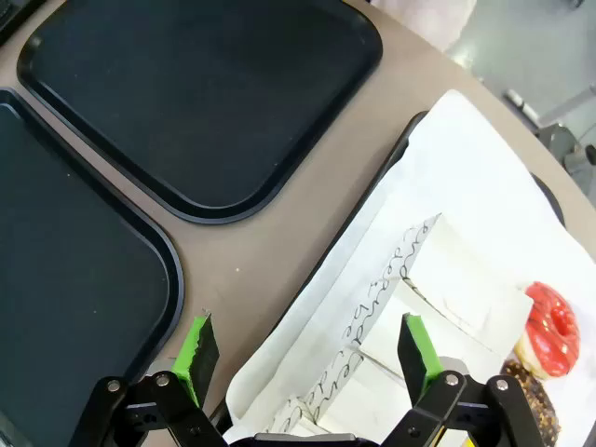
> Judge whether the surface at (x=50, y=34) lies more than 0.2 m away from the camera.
yep
